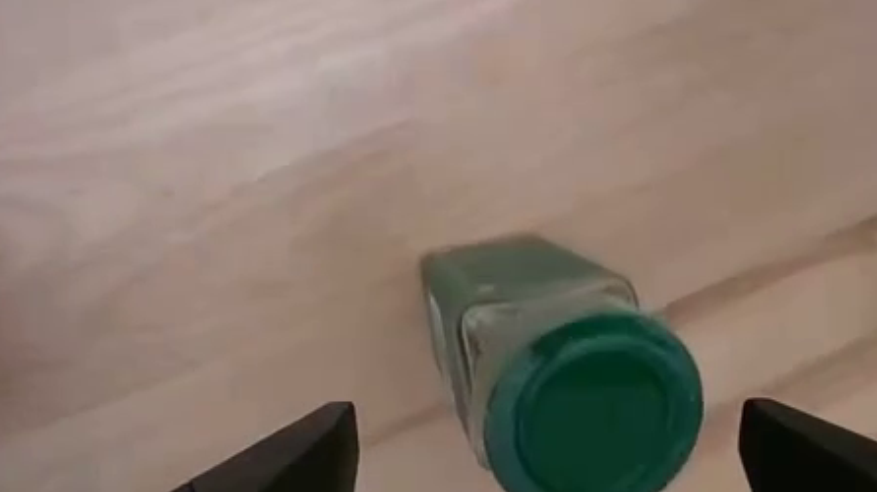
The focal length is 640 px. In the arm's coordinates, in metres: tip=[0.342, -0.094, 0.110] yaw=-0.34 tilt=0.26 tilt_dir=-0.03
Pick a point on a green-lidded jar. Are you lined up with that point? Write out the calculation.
Green-lidded jar: pixel (571, 376)
Going straight down, the gripper lands at: (529, 416)
Offset right in the picture ≈ 0.008 m
Offset up in the picture ≈ 0.007 m
Picture right, in the arm's axes = (cos(yaw), sin(yaw)) = (cos(-0.34), sin(-0.34)) = (0.943, -0.333)
Picture up, in the arm's axes = (-sin(yaw), cos(yaw)) = (0.333, 0.943)
Move = offset right × picture right + offset up × picture up = 0.008 × (0.943, -0.333) + 0.007 × (0.333, 0.943) = (0.010, 0.004) m
Goal = tip + move = (0.342, -0.094) + (0.010, 0.004) = (0.352, -0.090) m
Length of the move = √(0.010² + 0.004²) = 0.011 m
Lined up (within 0.02 m)? 0.011 < 0.02, so yes
